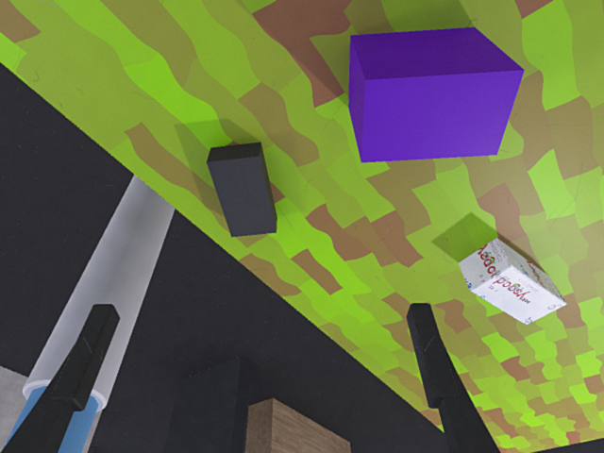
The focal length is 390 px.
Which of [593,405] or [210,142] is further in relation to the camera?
[593,405]

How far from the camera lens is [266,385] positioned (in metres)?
2.177

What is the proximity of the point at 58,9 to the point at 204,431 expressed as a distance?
6.308ft

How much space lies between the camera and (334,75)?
0.732ft

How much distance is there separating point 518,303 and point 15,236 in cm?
159.6

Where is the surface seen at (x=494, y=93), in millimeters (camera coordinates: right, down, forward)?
(83, -57, 169)

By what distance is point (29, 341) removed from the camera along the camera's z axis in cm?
183.6

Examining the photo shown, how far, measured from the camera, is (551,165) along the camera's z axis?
0.267 m

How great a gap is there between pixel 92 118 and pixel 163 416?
263.3 cm

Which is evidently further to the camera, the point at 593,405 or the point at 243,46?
the point at 593,405

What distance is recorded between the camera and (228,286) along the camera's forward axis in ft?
5.212

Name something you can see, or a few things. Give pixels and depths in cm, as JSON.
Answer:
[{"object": "block", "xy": [429, 94], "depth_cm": 16.9}, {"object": "box", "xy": [511, 282], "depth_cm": 30.3}]

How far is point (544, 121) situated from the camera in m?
0.244

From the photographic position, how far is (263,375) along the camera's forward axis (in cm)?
209.6

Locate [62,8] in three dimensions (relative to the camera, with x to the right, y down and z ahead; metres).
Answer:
(-0.121, -0.111, 0.198)

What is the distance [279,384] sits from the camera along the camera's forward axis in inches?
85.50

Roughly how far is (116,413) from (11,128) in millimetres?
1950

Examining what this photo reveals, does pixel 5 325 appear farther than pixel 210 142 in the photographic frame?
Yes
